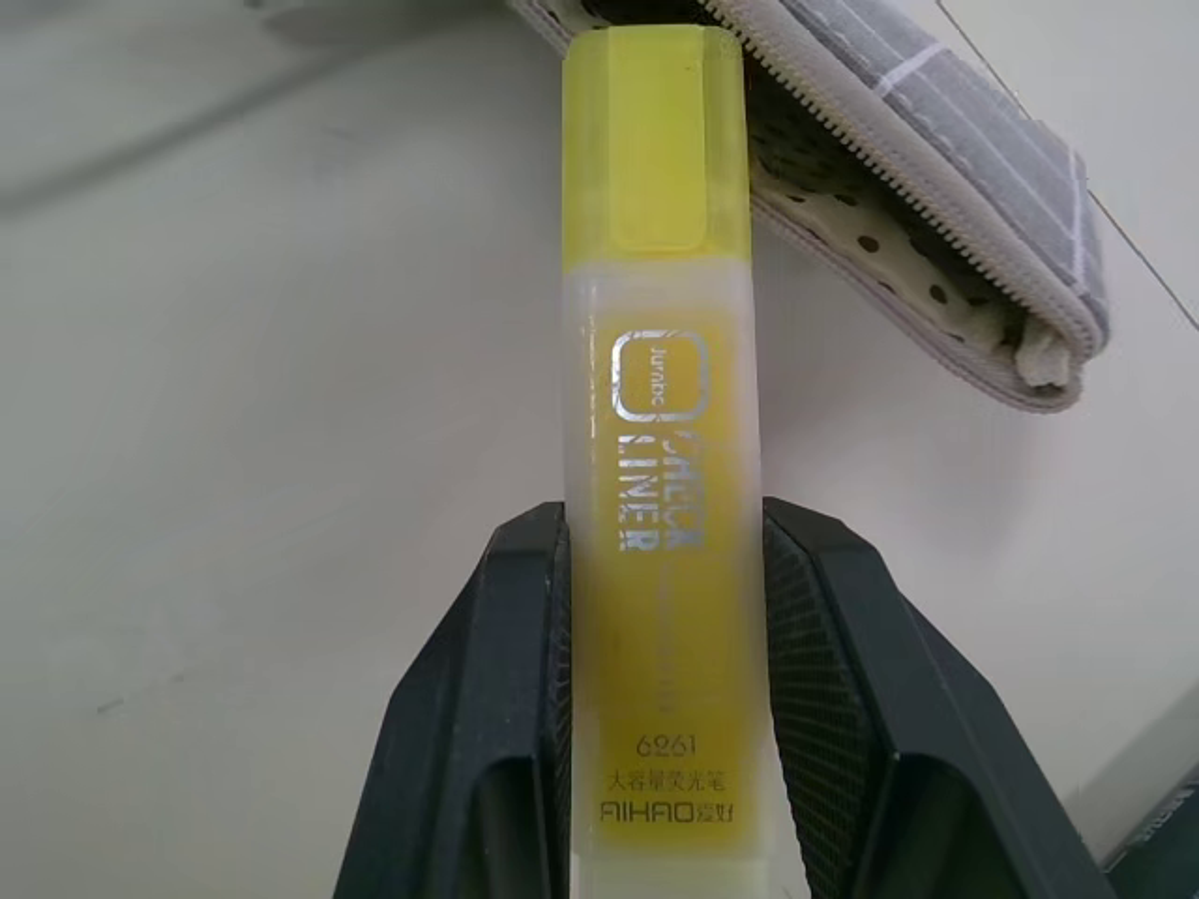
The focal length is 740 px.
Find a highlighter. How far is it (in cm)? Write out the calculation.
Location: (664, 457)
Edge pixels: (567, 465), (760, 461)
Span in the image = √((760 − 567)² + (465 − 461)²) = 193 px
Actual span ≈ 2.3 cm
Distance = focal length × actual span ÷ span in the image = 740 × 2.3 ÷ 193 = 8.8 cm
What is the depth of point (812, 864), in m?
0.070
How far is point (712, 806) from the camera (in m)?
0.084
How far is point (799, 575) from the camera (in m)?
0.075
